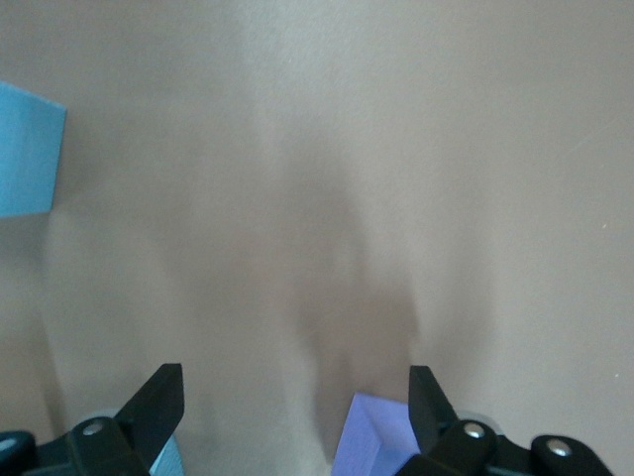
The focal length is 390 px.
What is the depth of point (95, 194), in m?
0.224
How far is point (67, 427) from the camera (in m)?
0.240
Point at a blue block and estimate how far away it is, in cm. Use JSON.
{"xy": [32, 121], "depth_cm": 19.2}
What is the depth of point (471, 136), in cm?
24.6
